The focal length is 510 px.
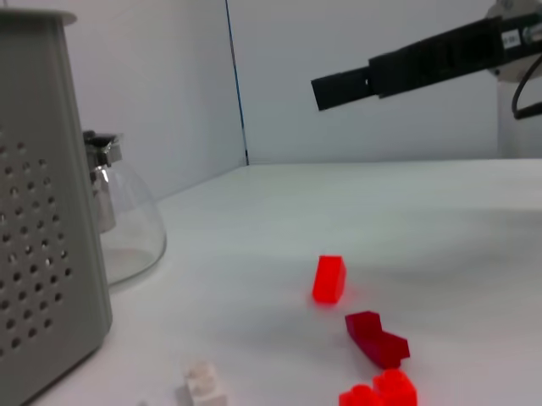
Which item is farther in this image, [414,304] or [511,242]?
[511,242]

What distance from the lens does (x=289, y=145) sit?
0.85 metres

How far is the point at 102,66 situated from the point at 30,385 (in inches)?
17.46

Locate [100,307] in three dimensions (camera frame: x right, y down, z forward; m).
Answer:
(-0.097, 0.060, 0.306)

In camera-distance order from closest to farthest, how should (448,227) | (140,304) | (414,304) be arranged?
1. (414,304)
2. (140,304)
3. (448,227)

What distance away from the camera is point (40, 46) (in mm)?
262

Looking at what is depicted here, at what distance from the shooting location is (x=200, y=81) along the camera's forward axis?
77.6 centimetres

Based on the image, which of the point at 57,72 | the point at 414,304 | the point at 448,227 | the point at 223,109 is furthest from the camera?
the point at 223,109

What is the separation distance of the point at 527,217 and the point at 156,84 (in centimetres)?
47.8

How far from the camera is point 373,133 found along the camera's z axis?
0.78 metres

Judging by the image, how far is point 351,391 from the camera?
0.23m

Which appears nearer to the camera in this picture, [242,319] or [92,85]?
[242,319]

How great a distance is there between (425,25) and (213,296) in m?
0.53

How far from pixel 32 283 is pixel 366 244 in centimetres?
27.1

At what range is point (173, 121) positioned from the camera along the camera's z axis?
72.7cm

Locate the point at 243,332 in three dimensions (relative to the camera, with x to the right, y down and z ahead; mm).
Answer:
(-14, 78, 317)

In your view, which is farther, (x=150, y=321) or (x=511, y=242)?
(x=511, y=242)

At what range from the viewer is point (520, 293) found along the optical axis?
0.32 meters

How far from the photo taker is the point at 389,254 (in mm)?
412

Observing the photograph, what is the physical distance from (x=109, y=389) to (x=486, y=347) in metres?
0.20

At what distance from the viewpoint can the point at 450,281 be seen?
0.35 metres

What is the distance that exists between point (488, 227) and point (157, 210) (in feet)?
0.94

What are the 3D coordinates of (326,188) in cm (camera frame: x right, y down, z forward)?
(7.7, -2.3, 65.5)
